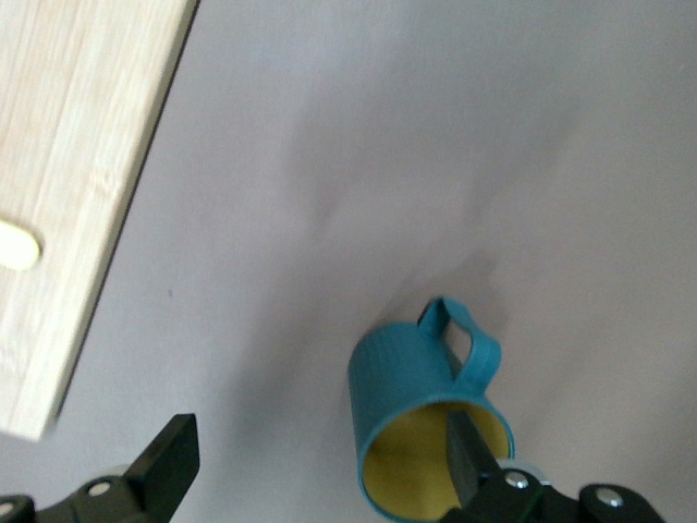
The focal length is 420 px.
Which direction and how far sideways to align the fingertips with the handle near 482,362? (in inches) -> Approximately 3.0 in to the right.
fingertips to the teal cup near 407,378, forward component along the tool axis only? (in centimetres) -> 6.0 cm or so.
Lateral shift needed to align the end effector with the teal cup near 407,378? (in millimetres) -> 42 mm to the right.
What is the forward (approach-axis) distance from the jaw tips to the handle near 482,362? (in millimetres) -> 47 mm along the approach axis.
